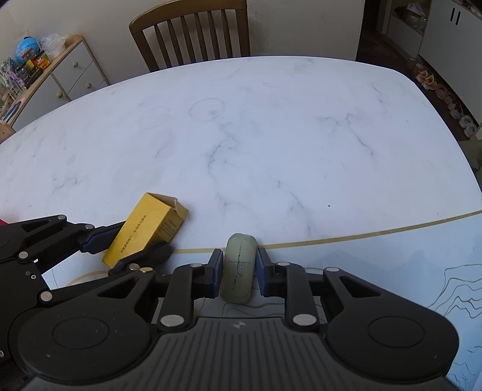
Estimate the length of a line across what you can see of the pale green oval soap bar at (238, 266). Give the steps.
True size: about 4.5 cm
Opposite edges: (233, 303), (243, 234)
Size in the image = sqrt((243 - 233)^2 + (303 - 234)^2) = 70 px
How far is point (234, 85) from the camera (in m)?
0.270
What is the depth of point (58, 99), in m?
0.580
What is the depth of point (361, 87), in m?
0.249
